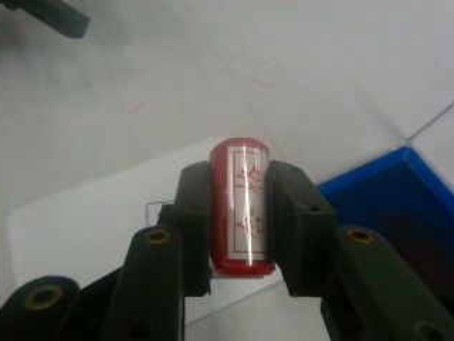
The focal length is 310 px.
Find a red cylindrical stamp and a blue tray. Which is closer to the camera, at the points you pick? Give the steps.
Red cylindrical stamp: at (240, 237), depth ≈ 9.0 cm
Blue tray: at (389, 196), depth ≈ 18.2 cm
Comparison: 9.0 < 18.2
Closer to the camera: red cylindrical stamp
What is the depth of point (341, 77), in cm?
24.9
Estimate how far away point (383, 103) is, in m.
0.236
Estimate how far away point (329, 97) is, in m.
0.240
